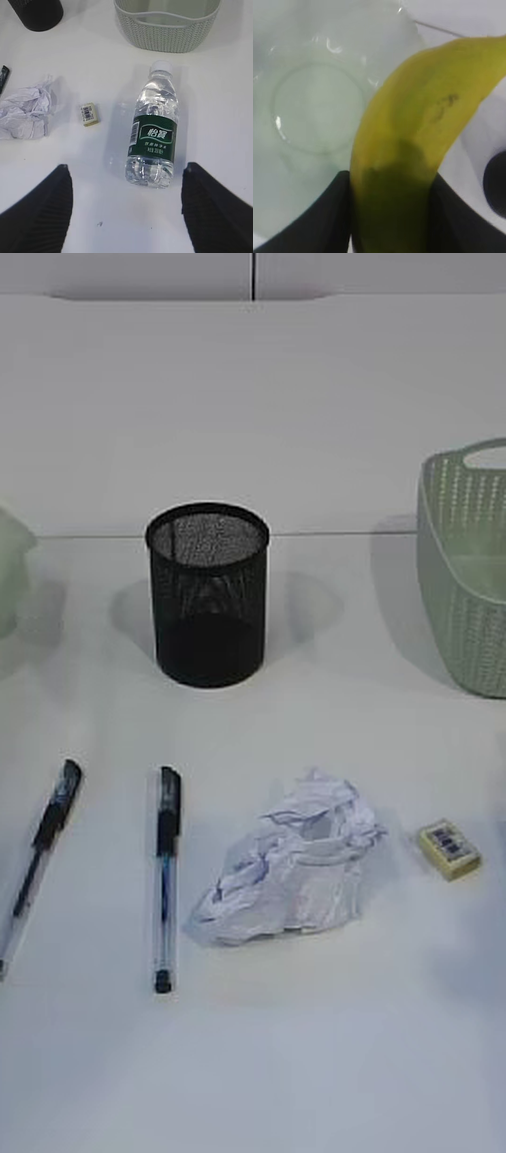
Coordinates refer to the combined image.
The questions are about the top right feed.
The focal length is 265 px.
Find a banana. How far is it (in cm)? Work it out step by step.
Position in the image: (426, 129)
Edges: (359, 241), (489, 36)
Apparent size = √((489 - 359)² + (241 - 36)²) = 243 px
Physical size ≈ 8.7 cm
Depth = focal length × physical size / apparent size = 265 × 8.7 / 243 = 9.5 cm
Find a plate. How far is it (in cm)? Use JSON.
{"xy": [313, 108], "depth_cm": 26.6}
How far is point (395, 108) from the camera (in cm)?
8.7
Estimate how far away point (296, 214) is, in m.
0.249
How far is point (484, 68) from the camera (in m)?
0.091
